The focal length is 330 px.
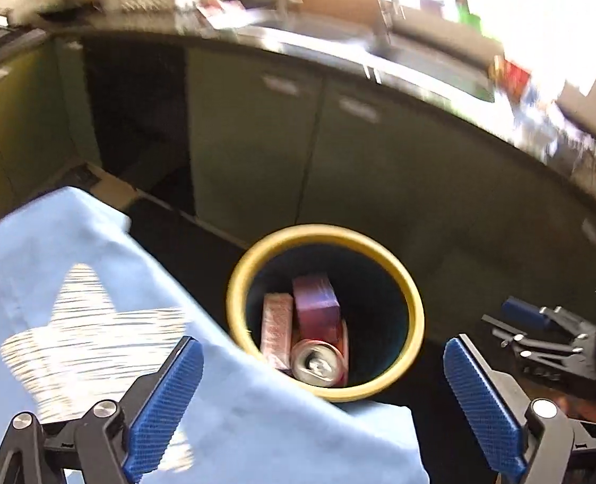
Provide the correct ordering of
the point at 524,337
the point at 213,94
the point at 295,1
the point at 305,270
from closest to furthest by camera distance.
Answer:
the point at 524,337
the point at 305,270
the point at 213,94
the point at 295,1

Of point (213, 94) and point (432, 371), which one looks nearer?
point (213, 94)

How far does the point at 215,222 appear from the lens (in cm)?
117.5

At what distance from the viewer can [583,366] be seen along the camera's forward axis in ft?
0.569

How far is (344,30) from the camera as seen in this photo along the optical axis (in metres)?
0.885

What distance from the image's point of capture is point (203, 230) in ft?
4.086

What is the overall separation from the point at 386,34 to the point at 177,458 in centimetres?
110.5

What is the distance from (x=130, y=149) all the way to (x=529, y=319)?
4.367 feet

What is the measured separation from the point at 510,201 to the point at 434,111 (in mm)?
260

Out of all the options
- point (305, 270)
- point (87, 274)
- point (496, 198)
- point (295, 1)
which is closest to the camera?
point (87, 274)

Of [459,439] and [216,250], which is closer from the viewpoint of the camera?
[459,439]

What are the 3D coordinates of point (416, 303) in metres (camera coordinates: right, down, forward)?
(0.152, 0.078, 0.394)

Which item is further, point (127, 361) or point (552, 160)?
point (552, 160)

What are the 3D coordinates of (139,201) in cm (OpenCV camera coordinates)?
(-70.1, -18.1, 132.1)

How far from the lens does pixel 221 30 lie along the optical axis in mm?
697

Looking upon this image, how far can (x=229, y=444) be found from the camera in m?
0.224

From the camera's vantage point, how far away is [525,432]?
0.056 metres

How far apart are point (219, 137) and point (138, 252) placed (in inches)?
24.88

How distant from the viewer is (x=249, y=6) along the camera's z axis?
98.5cm

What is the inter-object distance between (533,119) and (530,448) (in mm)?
918

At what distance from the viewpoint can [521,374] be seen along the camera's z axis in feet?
0.675

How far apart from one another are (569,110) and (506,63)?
33.3cm

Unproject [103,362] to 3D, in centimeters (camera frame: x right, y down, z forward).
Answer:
(-18.1, 10.8, 24.8)
